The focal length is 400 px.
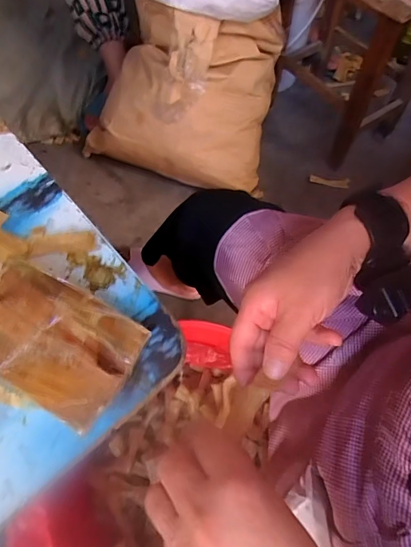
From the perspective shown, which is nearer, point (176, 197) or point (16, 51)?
point (176, 197)

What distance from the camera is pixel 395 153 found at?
1.111m

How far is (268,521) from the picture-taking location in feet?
0.749

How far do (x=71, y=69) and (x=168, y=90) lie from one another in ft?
1.549

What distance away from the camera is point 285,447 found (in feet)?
1.405

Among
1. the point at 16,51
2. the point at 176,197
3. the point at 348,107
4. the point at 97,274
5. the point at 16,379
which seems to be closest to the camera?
the point at 16,379

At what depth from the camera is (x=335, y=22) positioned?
3.165ft

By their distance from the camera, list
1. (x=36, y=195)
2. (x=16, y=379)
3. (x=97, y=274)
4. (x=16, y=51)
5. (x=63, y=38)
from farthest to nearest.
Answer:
(x=63, y=38), (x=16, y=51), (x=36, y=195), (x=97, y=274), (x=16, y=379)

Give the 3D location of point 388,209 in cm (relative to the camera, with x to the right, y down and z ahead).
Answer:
(13.7, -4.9, 29.9)

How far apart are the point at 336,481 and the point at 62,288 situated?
0.273 m

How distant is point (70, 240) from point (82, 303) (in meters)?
0.077

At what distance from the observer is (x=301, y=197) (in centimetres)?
104.5

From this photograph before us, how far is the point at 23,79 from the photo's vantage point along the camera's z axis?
1153mm

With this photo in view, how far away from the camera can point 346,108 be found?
863 millimetres

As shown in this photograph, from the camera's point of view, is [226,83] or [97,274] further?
[226,83]

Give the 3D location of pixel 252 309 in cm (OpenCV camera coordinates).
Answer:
(3.5, 2.6, 30.0)

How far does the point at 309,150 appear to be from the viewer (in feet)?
3.539

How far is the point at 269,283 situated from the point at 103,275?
16.5 centimetres

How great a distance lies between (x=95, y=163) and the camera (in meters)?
1.075

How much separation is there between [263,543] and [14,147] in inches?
17.15

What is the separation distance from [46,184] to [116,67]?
742 mm

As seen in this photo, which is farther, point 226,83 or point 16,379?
point 226,83

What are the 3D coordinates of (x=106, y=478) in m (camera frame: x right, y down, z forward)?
(-0.124, 0.255, 0.528)
